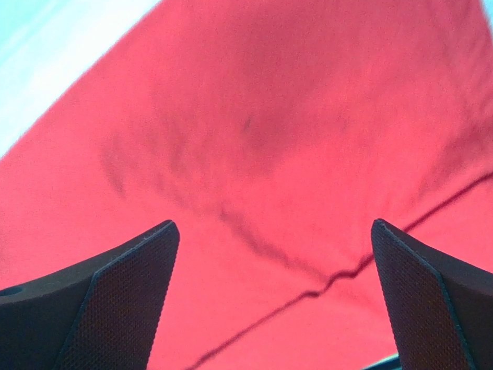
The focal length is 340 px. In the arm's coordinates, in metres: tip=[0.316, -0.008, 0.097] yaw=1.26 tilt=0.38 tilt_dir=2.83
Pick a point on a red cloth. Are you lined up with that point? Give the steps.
Red cloth: at (283, 117)
Where the gripper would land: (278, 154)
Gap right in the image ≈ 0.003 m
Gap up in the image ≈ 0.025 m
Image right, in the arm's axes = (cos(yaw), sin(yaw)) = (cos(1.26), sin(1.26)) = (0.306, 0.952)
Image up, in the arm's axes = (-sin(yaw), cos(yaw)) = (-0.952, 0.306)
Move = gap right × image right + gap up × image up = 0.003 × (0.306, 0.952) + 0.025 × (-0.952, 0.306) = (-0.023, 0.011) m
Goal = tip + move = (0.316, -0.008) + (-0.023, 0.011) = (0.293, 0.003) m
Distance to move = √((-0.023)² + 0.011²) = 0.025 m
Lined up (within 0.02 m)? 0.025 ≥ 0.02, so no
